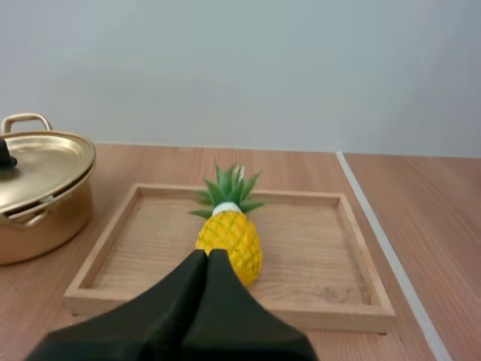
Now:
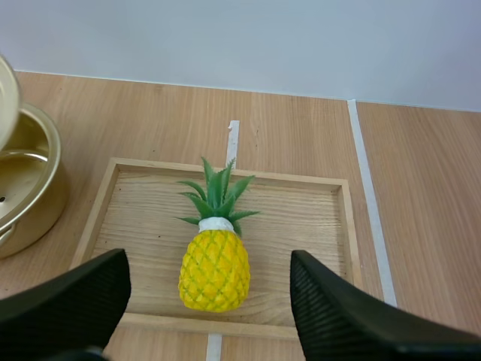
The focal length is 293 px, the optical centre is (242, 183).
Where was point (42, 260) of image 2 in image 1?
[57, 264]
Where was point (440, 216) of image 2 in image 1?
[439, 225]
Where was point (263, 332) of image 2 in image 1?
[280, 308]
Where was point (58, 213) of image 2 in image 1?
[80, 225]
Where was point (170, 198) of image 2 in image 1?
[184, 214]
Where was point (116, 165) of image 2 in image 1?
[138, 188]
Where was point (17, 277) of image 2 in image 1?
[30, 278]
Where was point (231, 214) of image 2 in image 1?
[241, 203]
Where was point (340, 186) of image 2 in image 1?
[338, 199]
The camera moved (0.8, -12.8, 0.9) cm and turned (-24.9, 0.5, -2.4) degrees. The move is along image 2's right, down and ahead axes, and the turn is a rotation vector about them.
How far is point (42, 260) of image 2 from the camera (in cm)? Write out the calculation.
In image 1: (57, 264)
Lens distortion: small
Corrected for the turn = (57, 264) rotated by (24.9, -0.5, 2.4) degrees = (56, 127)
Parallax in y = 127 − 260 = -133 px
Pixels from centre = 127 − 183 = -56 px
Depth = (focal length × move down − pixels from centre × move ahead) / parallax = (293 × (-12.8) − (-56) × 0.9) / (-133) = (-3750.4 − (-50.4)) / (-133) = -3700 / (-133) = 27.8 cm
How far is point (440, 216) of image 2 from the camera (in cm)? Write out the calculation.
In image 1: (439, 225)
Lens distortion: small
Corrected for the turn = (439, 225) rotated by (24.9, -0.5, 2.4) degrees = (441, 104)
Parallax in y = 104 − 216 = -112 px
Pixels from centre = 104 − 183 = -79 px
Depth = (focal length × move down − pixels from centre × move ahead) / parallax = (293 × (-12.8) − (-79) × 0.9) / (-112) = (-3750.4 − (-71.1)) / (-112) = -3679.3 / (-112) = 32.9 cm
